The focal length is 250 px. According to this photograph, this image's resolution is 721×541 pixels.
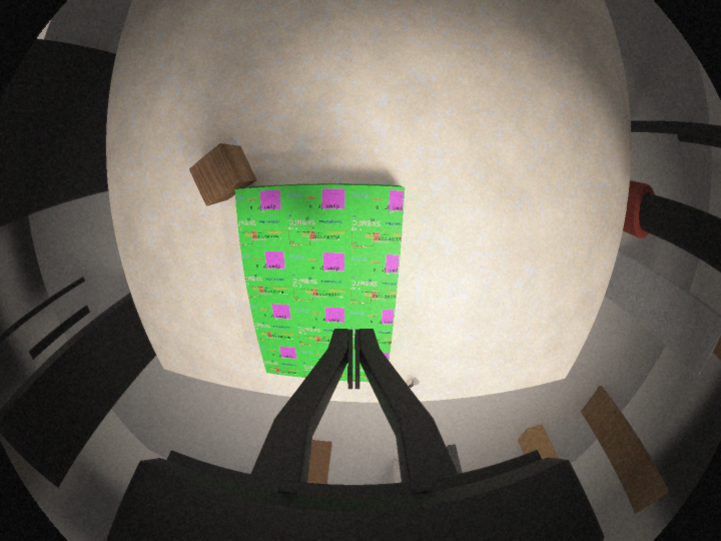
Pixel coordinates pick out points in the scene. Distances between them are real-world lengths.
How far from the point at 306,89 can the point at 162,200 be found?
8.77 inches

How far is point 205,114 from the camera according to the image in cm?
20.0

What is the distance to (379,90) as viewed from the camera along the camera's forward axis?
194 millimetres

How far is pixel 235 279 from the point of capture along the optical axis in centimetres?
27.5

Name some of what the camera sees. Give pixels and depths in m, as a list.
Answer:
- block [222,173]: 0.187 m
- book [318,266]: 0.230 m

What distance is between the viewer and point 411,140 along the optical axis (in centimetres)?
21.3

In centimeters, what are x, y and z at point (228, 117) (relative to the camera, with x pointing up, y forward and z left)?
(16.3, 20.3, 14.0)

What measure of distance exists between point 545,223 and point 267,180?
31.7cm

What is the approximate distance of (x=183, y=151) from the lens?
0.215 m

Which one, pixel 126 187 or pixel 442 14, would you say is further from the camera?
pixel 126 187

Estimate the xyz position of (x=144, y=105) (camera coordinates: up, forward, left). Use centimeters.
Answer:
(21.8, 18.5, 28.5)

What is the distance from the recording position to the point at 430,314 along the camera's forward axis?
0.932 ft

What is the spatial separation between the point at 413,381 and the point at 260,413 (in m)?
1.862

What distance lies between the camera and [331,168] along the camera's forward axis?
0.226 meters

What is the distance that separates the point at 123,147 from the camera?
20.5cm

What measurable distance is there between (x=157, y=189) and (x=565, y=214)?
51.5cm
